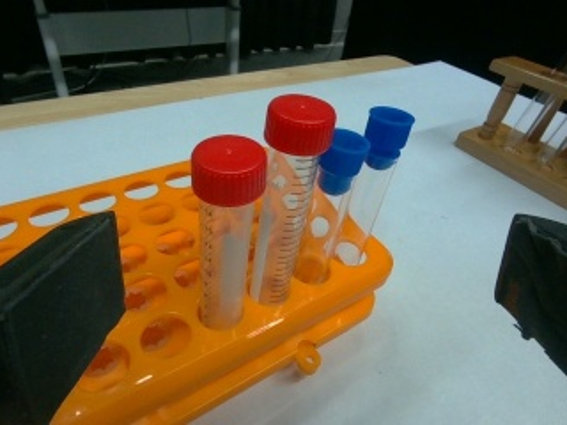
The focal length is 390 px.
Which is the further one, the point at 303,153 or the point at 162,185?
the point at 162,185

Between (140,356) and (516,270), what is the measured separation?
0.117 metres

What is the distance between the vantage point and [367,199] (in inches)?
6.22

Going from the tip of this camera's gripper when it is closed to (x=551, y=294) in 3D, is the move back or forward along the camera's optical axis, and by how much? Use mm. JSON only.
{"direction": "back", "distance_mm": 41}

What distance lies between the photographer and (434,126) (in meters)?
0.418

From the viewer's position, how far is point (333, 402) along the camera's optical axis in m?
0.176

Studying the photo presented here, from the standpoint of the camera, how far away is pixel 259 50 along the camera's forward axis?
7.669ft

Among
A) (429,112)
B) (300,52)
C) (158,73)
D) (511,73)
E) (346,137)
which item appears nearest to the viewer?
(346,137)

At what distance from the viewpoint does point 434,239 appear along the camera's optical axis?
10.78 inches

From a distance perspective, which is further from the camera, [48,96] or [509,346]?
[48,96]

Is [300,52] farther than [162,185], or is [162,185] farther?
[300,52]

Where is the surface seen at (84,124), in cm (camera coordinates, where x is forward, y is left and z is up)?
(34.1, 18.0, 7.9)

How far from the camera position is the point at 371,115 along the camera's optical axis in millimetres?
139

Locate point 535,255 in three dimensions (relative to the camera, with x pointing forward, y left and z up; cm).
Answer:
(7.6, -4.9, -0.9)

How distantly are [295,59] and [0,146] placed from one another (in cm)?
226.1

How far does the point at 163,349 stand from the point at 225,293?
0.035m

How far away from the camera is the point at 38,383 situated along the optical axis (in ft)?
0.196

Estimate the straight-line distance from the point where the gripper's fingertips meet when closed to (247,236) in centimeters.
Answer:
1.8

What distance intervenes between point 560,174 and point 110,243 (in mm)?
381

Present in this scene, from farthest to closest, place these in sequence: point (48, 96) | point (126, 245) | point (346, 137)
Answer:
1. point (48, 96)
2. point (126, 245)
3. point (346, 137)

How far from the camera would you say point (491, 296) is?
0.238 meters

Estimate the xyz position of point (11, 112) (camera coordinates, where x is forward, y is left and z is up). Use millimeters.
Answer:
(378, 275, 101)

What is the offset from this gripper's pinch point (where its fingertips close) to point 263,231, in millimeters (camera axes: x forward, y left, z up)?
(22, 14, 1)

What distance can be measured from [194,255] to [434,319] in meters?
0.141

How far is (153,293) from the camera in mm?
158

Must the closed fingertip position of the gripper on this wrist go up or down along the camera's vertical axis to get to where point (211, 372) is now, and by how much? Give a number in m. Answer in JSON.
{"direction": "down", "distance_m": 0.051}

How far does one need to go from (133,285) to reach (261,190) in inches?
3.29
